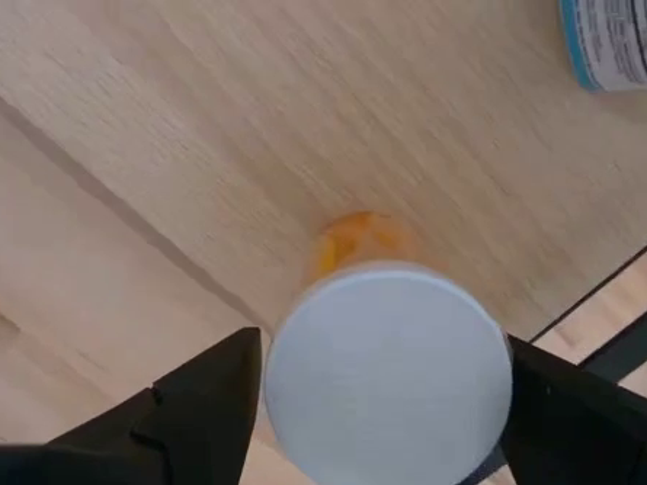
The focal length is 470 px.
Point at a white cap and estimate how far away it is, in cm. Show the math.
Location: (390, 379)
Edge pixels: (301, 469), (473, 298)
Size in the image = √((473 − 301)² + (469 − 298)²) = 243 px
True size ≈ 4.2 cm
Distance = focal length × true size / size in the image = 470 × 4.2 / 243 = 8.1 cm
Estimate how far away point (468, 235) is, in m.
0.145
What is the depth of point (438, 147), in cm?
13.6
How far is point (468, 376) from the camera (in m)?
0.079
